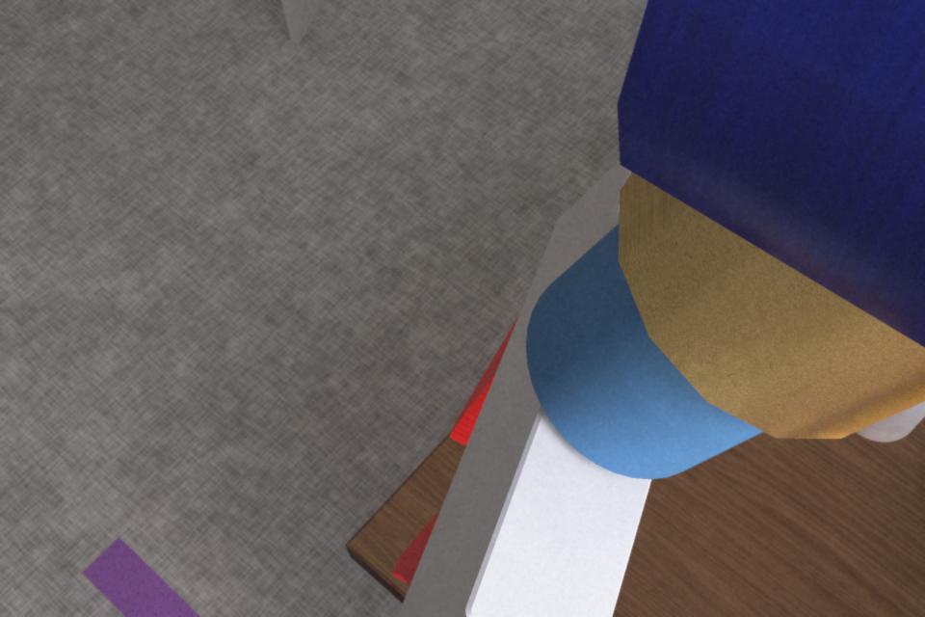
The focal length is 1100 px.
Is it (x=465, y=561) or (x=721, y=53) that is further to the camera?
(x=465, y=561)

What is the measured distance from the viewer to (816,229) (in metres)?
0.154

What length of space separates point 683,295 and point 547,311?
0.059 metres

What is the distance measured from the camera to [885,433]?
696mm

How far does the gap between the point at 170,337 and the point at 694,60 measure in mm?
1647

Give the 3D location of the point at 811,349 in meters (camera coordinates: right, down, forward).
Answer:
(0.057, 0.007, 0.179)

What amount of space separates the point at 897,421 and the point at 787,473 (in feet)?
0.242

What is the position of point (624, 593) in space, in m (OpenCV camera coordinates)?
(0.098, 0.172, 0.666)

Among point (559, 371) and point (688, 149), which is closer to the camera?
point (688, 149)

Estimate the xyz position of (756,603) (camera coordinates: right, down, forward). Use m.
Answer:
(0.176, 0.176, 0.661)

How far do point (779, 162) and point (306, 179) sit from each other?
5.731 feet

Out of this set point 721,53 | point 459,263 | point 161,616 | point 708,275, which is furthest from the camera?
point 459,263

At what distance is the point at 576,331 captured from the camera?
23.3 centimetres

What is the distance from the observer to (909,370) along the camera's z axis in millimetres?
176

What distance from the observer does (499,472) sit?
25.4 cm

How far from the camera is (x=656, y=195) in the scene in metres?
0.198

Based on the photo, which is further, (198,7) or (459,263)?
(198,7)

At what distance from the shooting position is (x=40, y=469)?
1.620m

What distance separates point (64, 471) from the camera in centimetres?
161.8

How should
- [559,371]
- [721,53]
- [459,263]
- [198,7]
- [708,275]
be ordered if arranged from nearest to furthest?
[721,53]
[708,275]
[559,371]
[459,263]
[198,7]

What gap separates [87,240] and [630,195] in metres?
1.730

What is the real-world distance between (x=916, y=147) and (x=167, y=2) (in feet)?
6.855

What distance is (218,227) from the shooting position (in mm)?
1817
